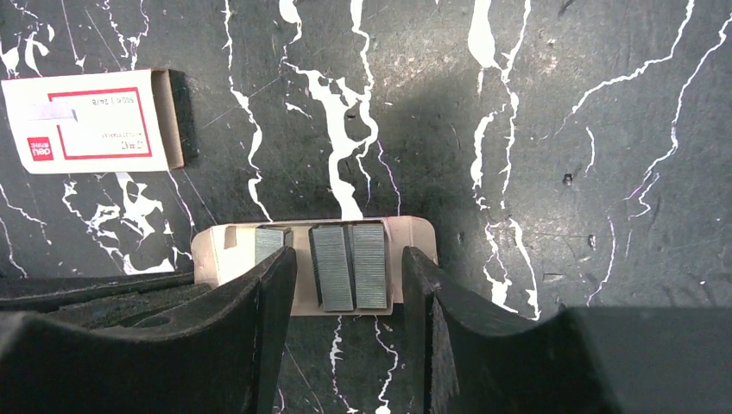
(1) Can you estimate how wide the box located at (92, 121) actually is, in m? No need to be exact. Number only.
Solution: 0.04
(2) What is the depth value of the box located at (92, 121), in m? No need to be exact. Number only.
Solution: 0.15
